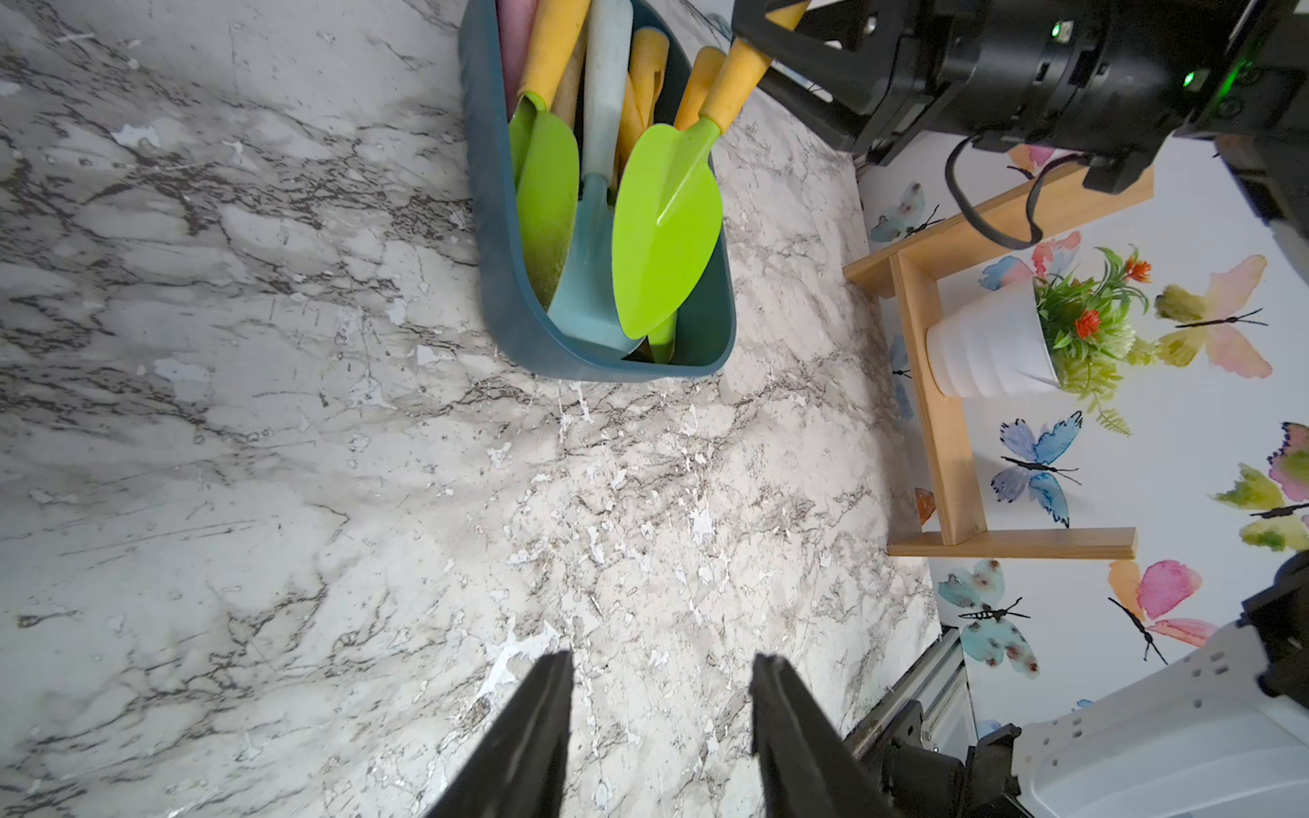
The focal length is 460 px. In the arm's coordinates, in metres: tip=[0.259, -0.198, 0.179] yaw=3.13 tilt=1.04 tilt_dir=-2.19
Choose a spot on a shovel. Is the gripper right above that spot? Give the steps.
Shovel: at (665, 225)
Spot straight below the gripper: (406, 625)
Gap right in the picture ≈ 0.078 m
Gap up in the picture ≈ 0.196 m
Picture right, in the arm's axes = (cos(yaw), sin(yaw)) = (cos(3.13), sin(3.13)) = (-1.000, 0.012)
Picture up, in the arm's axes = (-sin(yaw), cos(yaw)) = (-0.012, -1.000)
Move = gap right × picture right + gap up × picture up = 0.078 × (-1.000, 0.012) + 0.196 × (-0.012, -1.000) = (-0.080, -0.195) m
Goal = tip + move = (0.259, -0.198) + (-0.080, -0.195) = (0.179, -0.393) m
Length of the move = √((-0.080)² + (-0.195)²) = 0.211 m
Lined up (within 0.02 m)? 0.211 ≥ 0.02, so no
